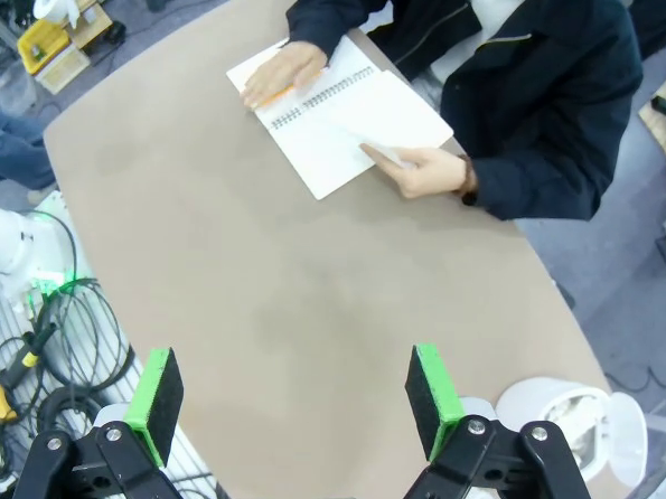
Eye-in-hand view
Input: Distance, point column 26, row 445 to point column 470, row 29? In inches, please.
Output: It's about 47.8 inches.
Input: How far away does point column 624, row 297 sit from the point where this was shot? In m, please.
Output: Its depth is about 1.456 meters.
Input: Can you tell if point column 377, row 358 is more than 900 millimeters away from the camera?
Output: no
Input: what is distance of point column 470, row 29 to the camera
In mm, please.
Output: Maybe 575 millimeters.
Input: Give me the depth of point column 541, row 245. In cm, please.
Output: Somewhere near 149.9 centimeters.
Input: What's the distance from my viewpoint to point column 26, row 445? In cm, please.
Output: Around 64.6 centimeters.
